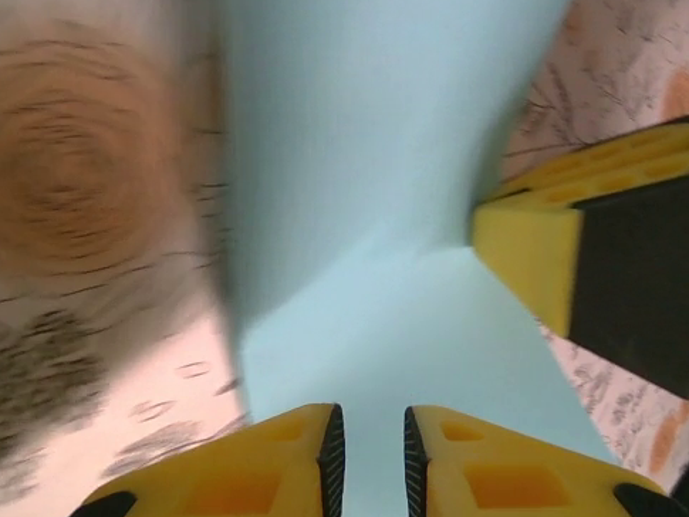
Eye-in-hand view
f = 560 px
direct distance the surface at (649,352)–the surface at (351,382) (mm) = 73
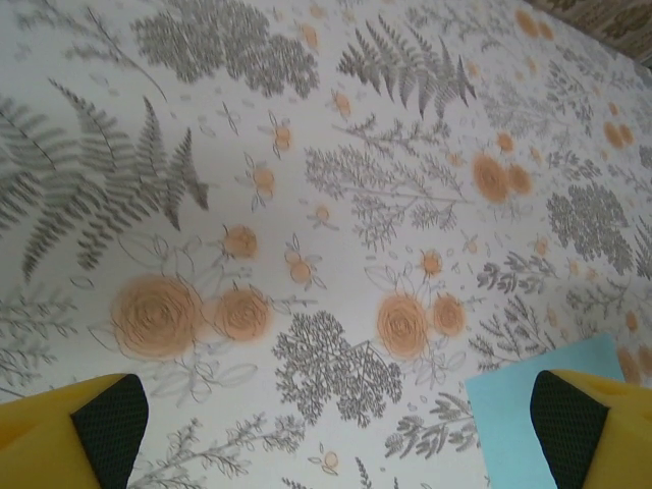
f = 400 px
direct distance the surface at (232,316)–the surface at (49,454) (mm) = 143
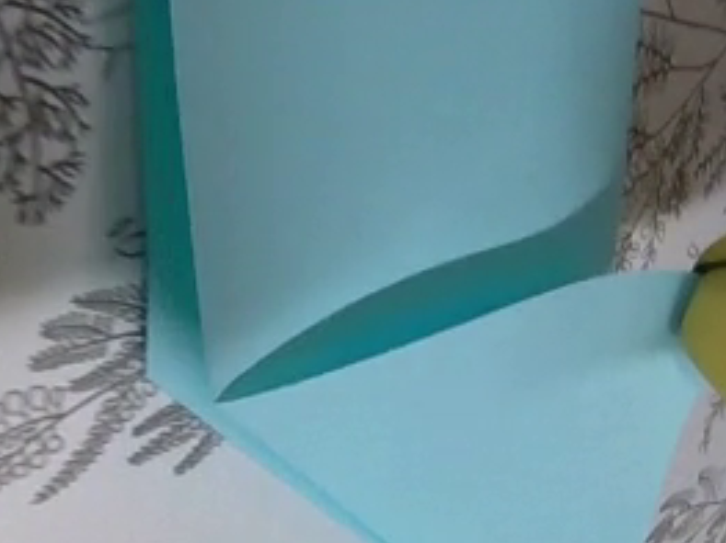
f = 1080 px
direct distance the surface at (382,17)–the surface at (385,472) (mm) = 62
